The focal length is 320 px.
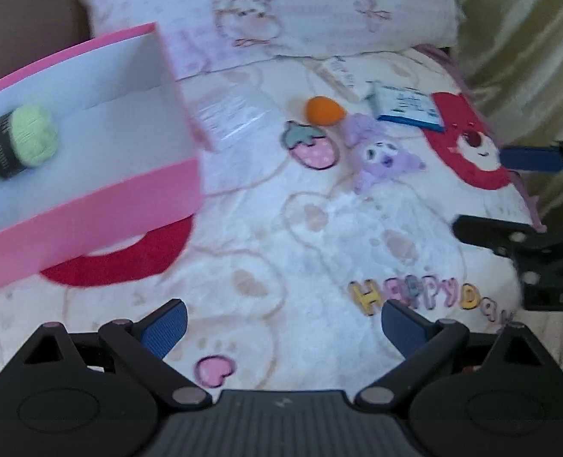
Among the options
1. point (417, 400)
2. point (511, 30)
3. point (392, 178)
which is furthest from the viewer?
point (511, 30)

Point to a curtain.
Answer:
[543,41]

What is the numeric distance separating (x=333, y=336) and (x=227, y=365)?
110 mm

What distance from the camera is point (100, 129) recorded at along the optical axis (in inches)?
13.28

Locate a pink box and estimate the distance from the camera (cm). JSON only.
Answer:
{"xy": [115, 195], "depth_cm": 22.2}

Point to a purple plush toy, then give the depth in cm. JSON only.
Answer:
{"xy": [380, 157], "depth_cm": 38.0}

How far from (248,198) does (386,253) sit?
16.8 centimetres

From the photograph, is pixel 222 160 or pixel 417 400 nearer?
pixel 417 400

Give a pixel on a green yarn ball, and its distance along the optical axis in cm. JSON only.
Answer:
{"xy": [14, 144], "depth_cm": 25.6}

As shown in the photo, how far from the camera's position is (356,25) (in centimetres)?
40.6

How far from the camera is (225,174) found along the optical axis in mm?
362

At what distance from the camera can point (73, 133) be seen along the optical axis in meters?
0.331

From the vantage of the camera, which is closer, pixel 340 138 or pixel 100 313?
pixel 100 313

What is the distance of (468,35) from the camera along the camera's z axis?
72.1 centimetres

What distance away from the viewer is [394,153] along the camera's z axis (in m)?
0.383

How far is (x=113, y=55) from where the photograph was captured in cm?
29.1

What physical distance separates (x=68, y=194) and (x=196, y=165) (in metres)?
0.183

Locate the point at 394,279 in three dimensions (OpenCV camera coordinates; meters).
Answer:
(0.128, 0.058, 0.342)

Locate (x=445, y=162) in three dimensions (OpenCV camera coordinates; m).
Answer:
(0.248, -0.100, 0.432)

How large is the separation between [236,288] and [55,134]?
287 millimetres

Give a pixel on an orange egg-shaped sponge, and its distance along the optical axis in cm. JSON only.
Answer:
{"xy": [323, 110], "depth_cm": 39.4}

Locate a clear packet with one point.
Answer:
(230, 112)

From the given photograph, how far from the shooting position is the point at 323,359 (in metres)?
0.302
